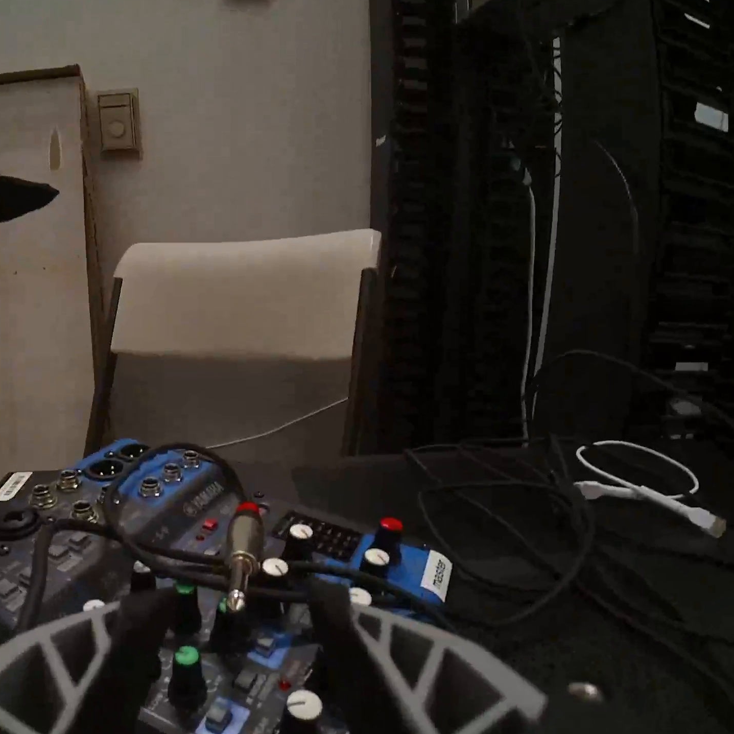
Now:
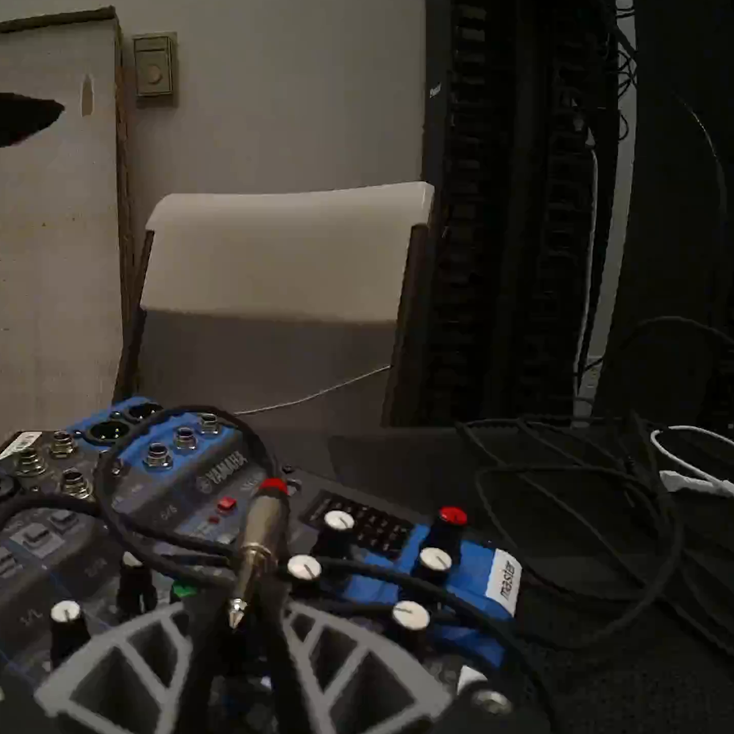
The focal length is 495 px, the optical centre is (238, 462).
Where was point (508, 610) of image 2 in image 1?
[440, 597]
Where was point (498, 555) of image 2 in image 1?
[432, 555]
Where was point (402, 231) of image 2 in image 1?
[353, 275]
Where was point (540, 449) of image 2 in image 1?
[476, 469]
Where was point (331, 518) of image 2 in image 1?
[295, 530]
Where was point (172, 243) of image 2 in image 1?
[140, 290]
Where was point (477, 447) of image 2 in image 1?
[421, 469]
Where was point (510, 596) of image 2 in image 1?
[441, 586]
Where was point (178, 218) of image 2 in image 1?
[144, 266]
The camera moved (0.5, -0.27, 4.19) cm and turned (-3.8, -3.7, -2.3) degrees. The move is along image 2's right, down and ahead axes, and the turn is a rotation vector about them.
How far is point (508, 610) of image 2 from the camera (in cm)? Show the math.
In image 1: (440, 597)
Lens distortion: too large to triangulate
Estimated depth ≈ 15.3 cm
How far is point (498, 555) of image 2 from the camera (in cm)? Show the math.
In image 1: (432, 555)
Lens distortion: too large to triangulate
Estimated depth ≈ 17.3 cm
